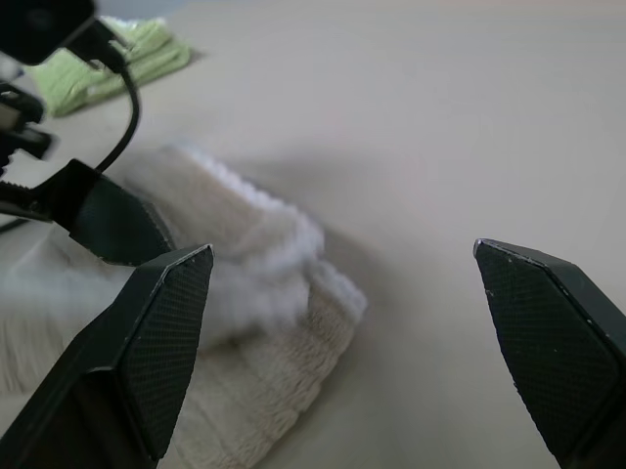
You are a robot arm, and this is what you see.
> In this picture, how far from the camera is point (x=486, y=264) (centimetres)? A rough figure will do. Return JSON.
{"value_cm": 10}
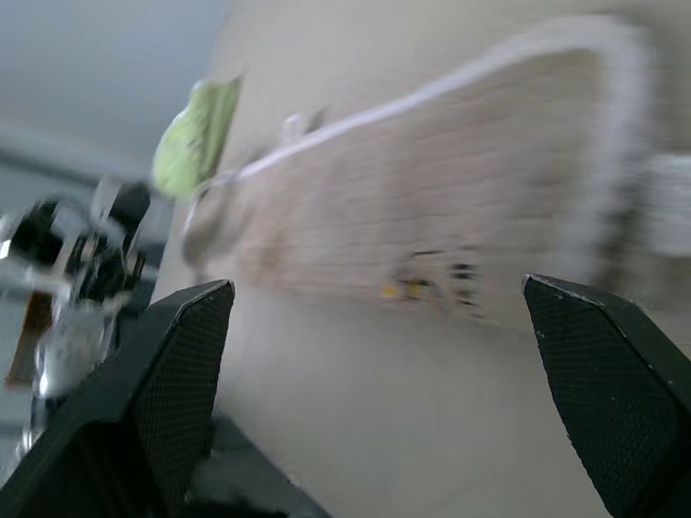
> In this picture, how far from the camera is point (x=673, y=353) (centimetres)? A rough figure will do. Return JSON.
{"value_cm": 6}
